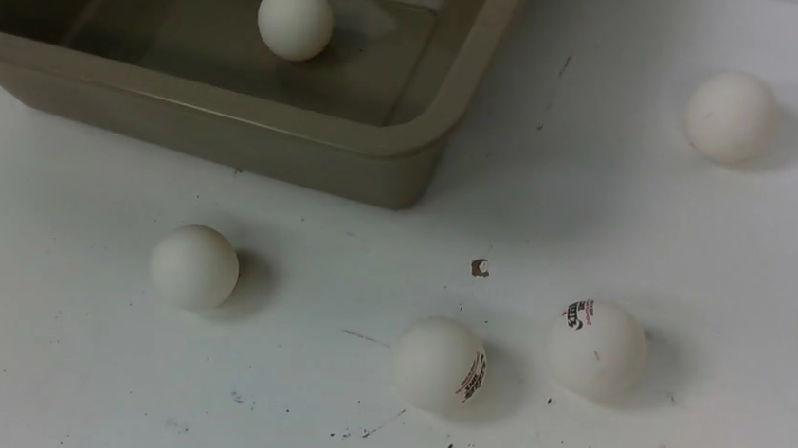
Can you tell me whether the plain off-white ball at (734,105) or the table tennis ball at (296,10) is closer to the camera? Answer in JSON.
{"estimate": "plain off-white ball"}
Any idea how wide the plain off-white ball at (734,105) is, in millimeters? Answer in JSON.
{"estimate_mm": 40}
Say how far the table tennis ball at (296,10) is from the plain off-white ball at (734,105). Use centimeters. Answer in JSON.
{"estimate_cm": 21.9}
